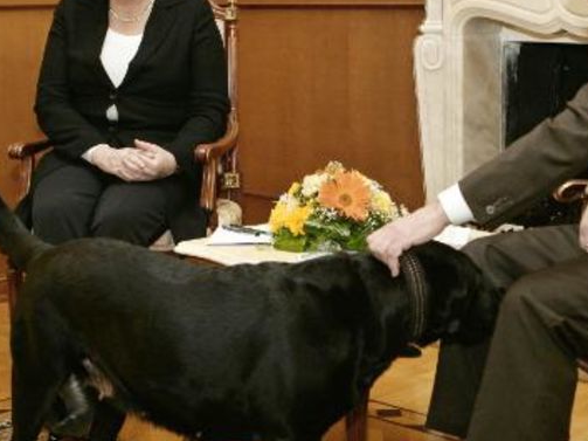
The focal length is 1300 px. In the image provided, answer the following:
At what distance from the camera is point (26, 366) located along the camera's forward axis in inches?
101

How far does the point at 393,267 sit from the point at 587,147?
427 mm

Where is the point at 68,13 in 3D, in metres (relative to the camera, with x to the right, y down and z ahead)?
(-0.63, -0.58, 3.65)

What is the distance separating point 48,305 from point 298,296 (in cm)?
52

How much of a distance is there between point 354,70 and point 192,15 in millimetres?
1346

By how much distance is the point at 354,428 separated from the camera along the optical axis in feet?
9.15

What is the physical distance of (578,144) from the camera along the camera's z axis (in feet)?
7.66

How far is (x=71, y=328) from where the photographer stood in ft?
8.08

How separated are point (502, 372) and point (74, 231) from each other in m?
1.43

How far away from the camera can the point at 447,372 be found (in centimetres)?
277

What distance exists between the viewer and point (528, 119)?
433 cm

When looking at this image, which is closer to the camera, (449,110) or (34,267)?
(34,267)

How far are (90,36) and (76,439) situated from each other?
1097 mm

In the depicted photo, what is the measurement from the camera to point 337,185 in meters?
2.92

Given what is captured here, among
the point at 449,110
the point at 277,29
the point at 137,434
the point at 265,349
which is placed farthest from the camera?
the point at 277,29

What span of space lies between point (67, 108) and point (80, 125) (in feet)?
0.26

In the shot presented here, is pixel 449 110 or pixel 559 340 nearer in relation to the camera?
pixel 559 340

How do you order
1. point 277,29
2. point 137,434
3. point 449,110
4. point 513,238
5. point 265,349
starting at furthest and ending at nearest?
point 277,29, point 449,110, point 137,434, point 513,238, point 265,349

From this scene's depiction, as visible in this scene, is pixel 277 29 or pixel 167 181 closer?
pixel 167 181

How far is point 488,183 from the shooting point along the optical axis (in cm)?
233

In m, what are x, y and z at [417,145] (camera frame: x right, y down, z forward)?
(0.45, -0.27, 4.67)

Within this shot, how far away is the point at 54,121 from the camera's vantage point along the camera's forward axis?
11.7 feet

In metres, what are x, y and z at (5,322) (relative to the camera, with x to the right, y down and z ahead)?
(-1.02, 0.36, 4.64)
